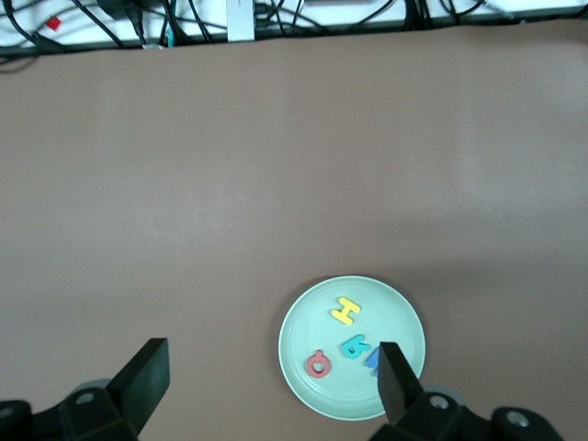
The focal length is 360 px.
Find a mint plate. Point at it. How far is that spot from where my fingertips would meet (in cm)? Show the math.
Where the fingertips would meet: at (274, 359), depth ≈ 16.4 cm
Mint plate: at (307, 331), depth ≈ 50.6 cm
Ahead = object depth - fingertip depth = 50.6 - 16.4 = 34.2 cm
Right of the fingertips ≈ 2.5 cm
Down from the fingertips ≈ 9.0 cm
Total distance = √(ahead² + right² + down²) = √(34.2² + 2.5² + 9.0²) = 35.5 cm
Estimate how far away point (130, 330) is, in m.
0.518
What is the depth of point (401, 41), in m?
0.505
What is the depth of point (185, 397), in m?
0.517
